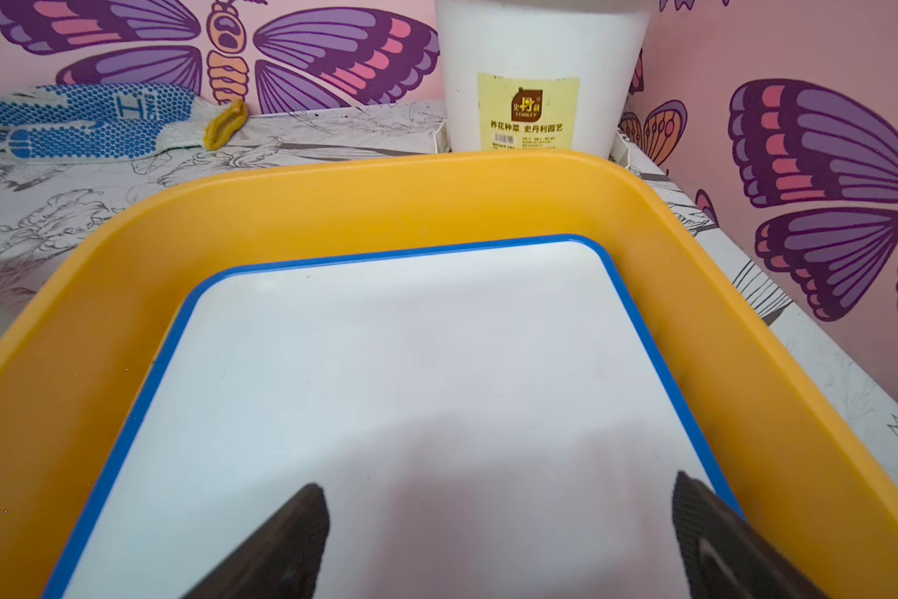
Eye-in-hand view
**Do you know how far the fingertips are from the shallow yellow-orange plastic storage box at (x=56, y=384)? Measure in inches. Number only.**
6.1

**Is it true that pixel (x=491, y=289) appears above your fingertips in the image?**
yes

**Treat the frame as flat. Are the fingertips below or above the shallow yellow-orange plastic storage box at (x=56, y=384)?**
below

